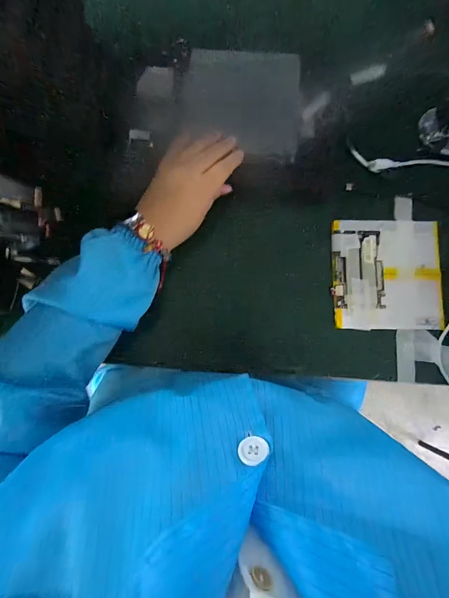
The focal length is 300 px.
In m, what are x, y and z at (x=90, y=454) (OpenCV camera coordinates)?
(-0.089, 0.103, 0.199)

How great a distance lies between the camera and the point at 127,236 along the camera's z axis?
11.40 inches

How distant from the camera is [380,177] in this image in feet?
1.203

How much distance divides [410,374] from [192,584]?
0.311m

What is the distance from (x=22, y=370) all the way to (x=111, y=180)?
0.235m

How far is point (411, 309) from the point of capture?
1.143 feet

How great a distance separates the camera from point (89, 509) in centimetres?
16.6

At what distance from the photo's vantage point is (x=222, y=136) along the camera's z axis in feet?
1.117

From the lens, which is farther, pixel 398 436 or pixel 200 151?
pixel 398 436

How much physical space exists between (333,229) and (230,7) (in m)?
0.296

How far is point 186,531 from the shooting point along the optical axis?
0.154m

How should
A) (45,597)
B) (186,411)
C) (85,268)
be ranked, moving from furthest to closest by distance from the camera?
(85,268) > (186,411) > (45,597)

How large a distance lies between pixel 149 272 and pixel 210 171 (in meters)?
0.121

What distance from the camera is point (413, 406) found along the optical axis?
1072 mm

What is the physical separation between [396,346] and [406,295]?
6.0cm

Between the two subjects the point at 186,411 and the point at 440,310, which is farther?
the point at 440,310

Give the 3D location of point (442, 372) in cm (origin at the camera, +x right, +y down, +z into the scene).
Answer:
(24.8, 8.3, 34.2)

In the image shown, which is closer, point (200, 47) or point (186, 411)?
point (186, 411)

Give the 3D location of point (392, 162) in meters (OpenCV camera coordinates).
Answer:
(0.201, -0.163, 0.359)

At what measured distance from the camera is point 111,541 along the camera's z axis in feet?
0.502

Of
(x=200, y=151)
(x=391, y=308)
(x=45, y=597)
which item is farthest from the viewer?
(x=391, y=308)

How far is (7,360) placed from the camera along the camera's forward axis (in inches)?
10.05

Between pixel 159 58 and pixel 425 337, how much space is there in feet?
1.468
